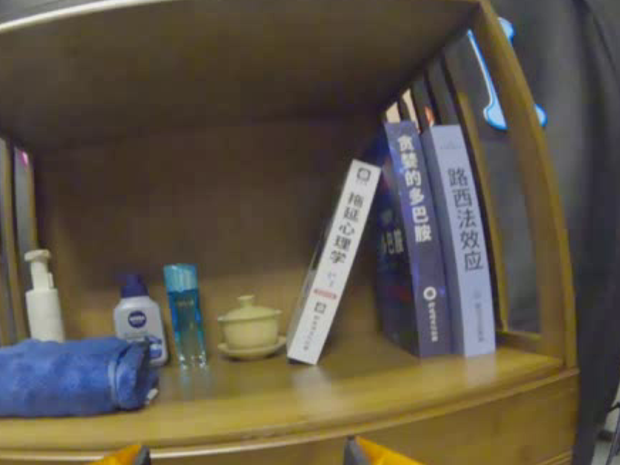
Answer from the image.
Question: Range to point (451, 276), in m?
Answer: 0.434 m.

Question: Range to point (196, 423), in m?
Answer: 0.306 m.

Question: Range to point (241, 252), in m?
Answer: 0.645 m.

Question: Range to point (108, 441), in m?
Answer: 0.269 m.

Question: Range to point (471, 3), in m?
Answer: 0.392 m.

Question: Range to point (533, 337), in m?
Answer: 0.376 m.

